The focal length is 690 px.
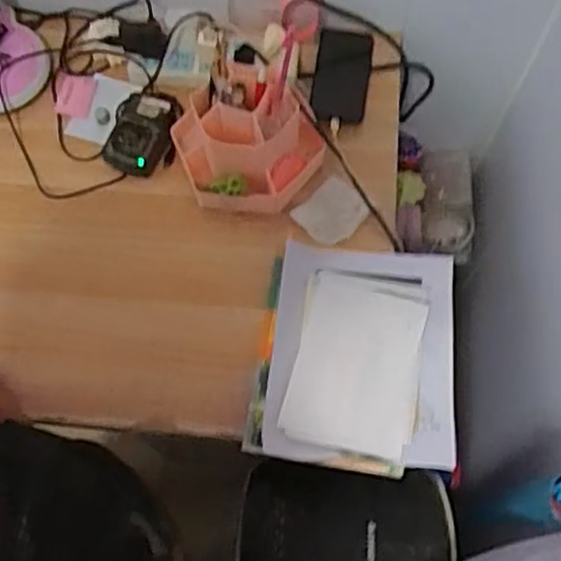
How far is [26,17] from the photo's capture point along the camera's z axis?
100.7 cm

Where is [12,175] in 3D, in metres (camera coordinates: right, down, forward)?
(-0.363, -0.141, 0.931)

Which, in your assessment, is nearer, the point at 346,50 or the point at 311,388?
the point at 311,388

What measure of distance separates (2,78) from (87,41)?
127 mm

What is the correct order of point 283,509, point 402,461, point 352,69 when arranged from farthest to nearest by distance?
1. point 352,69
2. point 283,509
3. point 402,461

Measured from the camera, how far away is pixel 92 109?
0.973 m

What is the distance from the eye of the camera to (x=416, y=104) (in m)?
1.109

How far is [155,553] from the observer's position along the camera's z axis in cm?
45.5

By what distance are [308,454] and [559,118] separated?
28.31 inches

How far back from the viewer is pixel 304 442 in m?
0.756

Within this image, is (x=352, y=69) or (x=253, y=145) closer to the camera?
(x=253, y=145)

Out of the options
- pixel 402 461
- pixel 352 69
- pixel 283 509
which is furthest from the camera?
pixel 352 69

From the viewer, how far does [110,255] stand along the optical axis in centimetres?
87.5

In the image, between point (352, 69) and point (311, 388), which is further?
point (352, 69)

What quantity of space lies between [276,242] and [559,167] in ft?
2.009

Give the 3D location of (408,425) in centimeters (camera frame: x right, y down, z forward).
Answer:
(14.3, 16.1, 75.8)

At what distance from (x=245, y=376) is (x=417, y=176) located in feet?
1.821

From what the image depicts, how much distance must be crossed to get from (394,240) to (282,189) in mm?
156

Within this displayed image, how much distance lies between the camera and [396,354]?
30.83 inches

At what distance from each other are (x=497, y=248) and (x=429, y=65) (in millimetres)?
483

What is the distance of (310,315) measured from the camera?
0.798 meters

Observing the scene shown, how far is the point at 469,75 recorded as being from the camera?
3.368 feet

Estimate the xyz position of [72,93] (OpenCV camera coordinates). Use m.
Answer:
(-0.295, -0.265, 0.983)
